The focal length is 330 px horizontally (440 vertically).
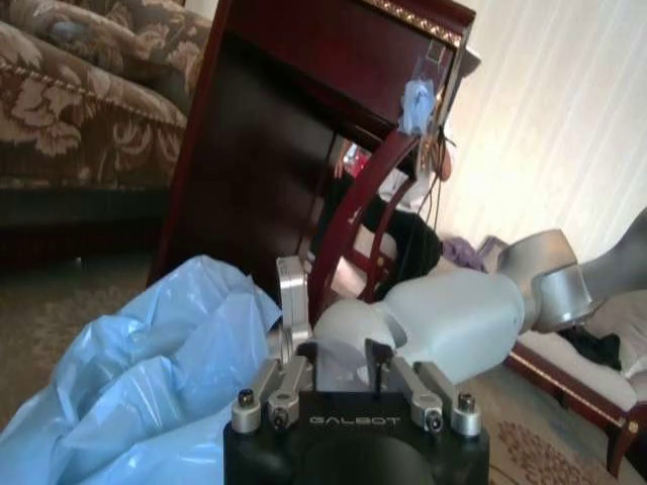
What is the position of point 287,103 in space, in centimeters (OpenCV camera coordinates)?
(-12.7, -33.0, 101.5)

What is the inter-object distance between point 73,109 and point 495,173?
2.77 metres

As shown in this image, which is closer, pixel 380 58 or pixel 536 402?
pixel 380 58

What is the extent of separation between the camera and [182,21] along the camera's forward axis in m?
1.33

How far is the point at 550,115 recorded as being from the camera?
2544mm

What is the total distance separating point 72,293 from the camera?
94.0cm

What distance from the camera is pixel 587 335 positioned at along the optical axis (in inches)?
81.30

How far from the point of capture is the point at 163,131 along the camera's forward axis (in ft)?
3.33

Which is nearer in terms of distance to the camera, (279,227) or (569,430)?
(279,227)

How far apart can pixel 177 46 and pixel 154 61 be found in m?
0.13

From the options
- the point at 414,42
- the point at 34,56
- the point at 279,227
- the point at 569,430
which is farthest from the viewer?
the point at 569,430

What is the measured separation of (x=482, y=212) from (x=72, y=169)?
2744 millimetres

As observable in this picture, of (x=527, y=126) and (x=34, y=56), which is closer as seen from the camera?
(x=34, y=56)

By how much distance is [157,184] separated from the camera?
103.9 cm

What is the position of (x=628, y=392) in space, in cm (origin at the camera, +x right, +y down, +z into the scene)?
(173.7, 63.7, 190.9)

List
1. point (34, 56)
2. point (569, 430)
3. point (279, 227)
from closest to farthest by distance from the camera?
point (34, 56) → point (279, 227) → point (569, 430)

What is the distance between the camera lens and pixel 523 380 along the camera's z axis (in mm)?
2481

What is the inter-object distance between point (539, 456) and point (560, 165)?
1.74m

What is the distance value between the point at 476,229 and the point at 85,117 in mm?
2715

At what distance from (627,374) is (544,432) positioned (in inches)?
22.24

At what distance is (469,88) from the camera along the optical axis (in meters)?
2.69

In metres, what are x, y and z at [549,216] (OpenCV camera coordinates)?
(1.755, -0.177, 2.613)

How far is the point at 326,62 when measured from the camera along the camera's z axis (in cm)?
61.1
